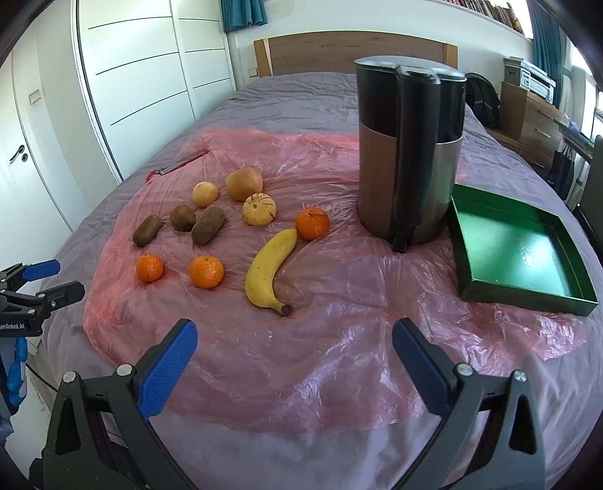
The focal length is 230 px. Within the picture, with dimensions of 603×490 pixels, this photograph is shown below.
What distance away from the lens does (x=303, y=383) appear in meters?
0.176

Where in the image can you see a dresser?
[528, 109]

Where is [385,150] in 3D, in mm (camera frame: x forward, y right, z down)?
(222, 100, -111)

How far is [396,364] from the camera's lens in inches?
6.91

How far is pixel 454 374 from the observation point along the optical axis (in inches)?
2.27

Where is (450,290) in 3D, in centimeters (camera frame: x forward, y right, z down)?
(21.8, 17.8, 4.3)

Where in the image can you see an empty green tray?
[516, 245]

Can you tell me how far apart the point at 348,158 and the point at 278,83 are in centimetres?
121.8

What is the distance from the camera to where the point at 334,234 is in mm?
312

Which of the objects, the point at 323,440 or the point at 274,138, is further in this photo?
the point at 274,138

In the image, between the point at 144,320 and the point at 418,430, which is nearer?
the point at 418,430

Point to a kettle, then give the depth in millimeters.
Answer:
(409, 151), 154 millimeters

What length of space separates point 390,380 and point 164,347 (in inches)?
7.04

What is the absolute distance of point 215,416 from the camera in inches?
6.34

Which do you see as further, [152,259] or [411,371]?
[152,259]

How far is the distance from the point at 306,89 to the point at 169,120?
2.704 feet

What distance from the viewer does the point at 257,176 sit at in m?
0.390

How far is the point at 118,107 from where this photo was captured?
2.308 feet

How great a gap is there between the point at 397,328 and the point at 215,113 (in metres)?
1.271

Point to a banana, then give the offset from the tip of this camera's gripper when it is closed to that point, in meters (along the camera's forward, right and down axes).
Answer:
[270,270], offset (0.141, -0.029, -0.015)

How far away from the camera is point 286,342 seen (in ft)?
0.670
